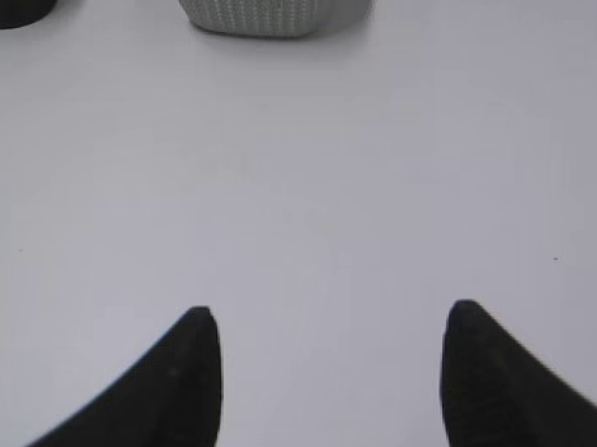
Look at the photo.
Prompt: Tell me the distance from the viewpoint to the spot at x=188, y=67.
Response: The spot at x=188, y=67 lies at roughly 0.512 m from the camera.

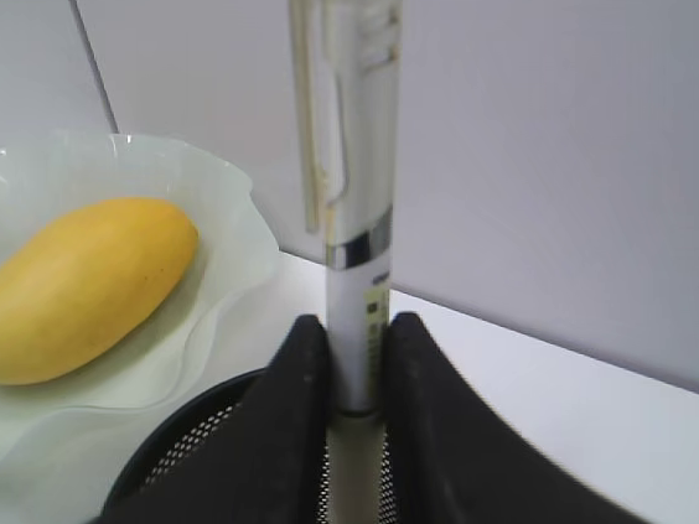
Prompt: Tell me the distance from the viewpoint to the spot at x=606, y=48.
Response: The spot at x=606, y=48 lies at roughly 0.191 m from the camera.

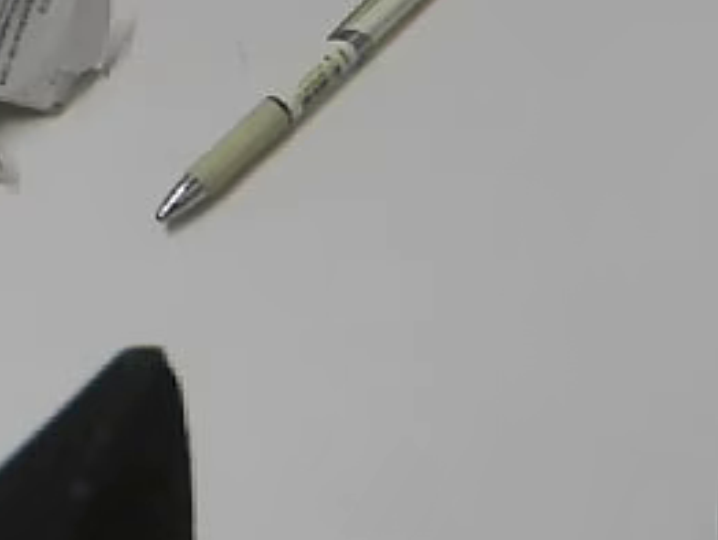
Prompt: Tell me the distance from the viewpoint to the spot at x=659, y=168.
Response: The spot at x=659, y=168 lies at roughly 0.414 m from the camera.

